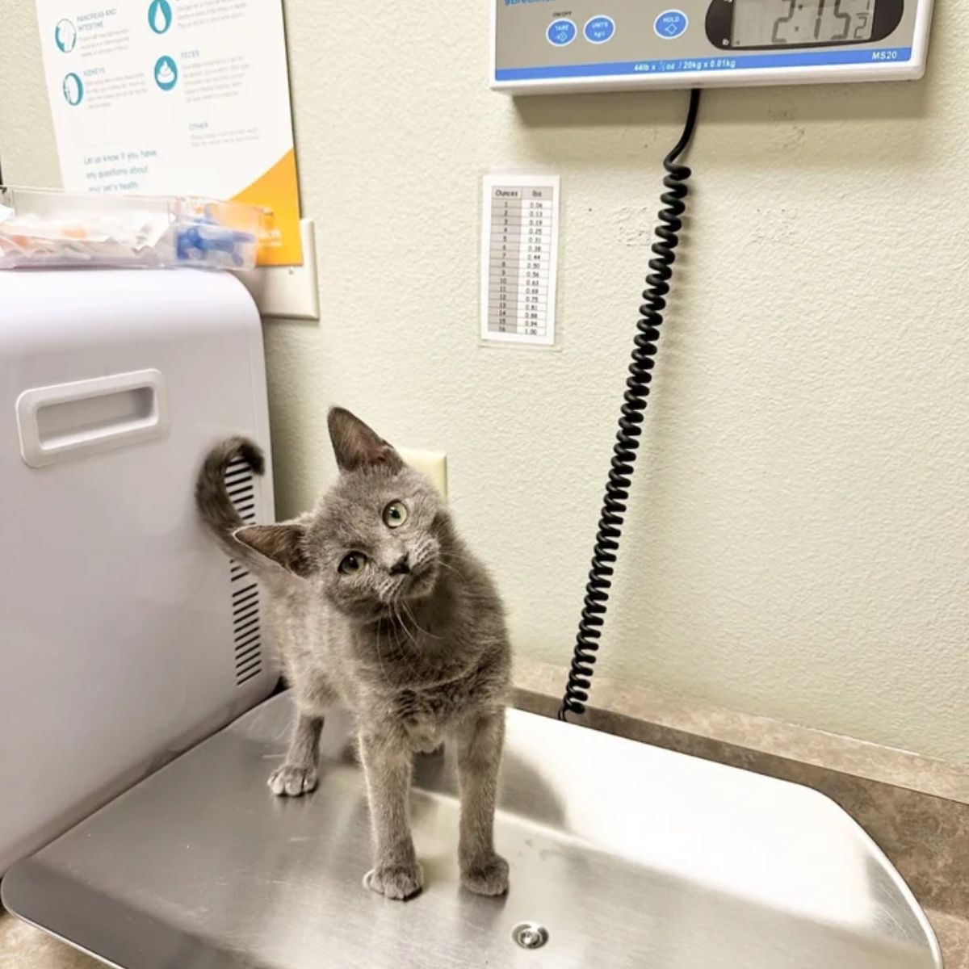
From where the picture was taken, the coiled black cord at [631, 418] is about 25.7 inches away.
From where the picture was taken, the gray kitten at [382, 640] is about 22.7 inches away.
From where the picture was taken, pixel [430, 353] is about 28.0 inches away.
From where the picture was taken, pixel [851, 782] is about 24.9 inches away.
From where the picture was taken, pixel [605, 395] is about 26.3 inches away.
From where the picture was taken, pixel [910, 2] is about 21.7 inches away.
